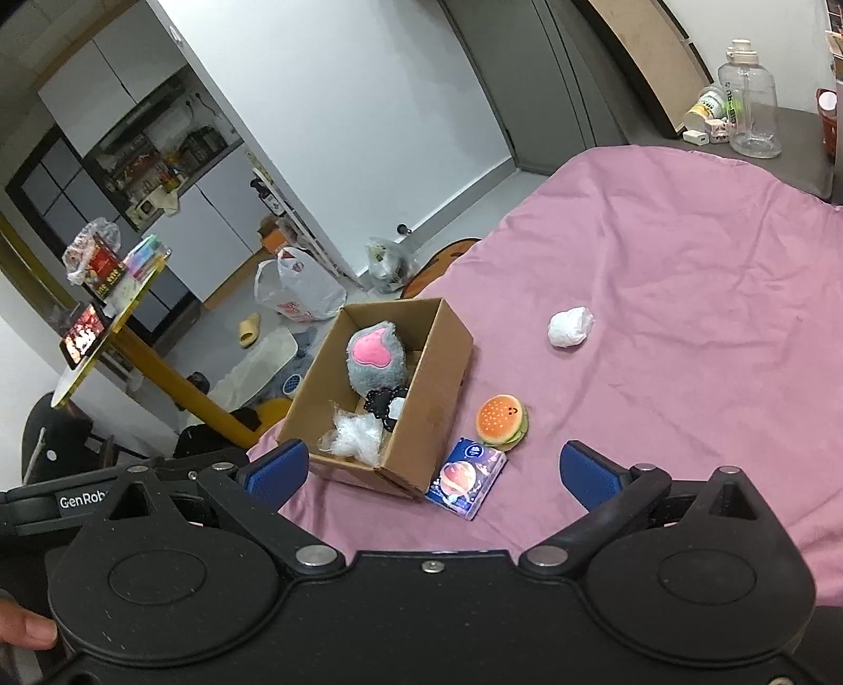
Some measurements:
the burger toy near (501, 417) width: 5.0cm
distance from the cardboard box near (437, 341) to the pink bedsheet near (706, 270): 32.6cm
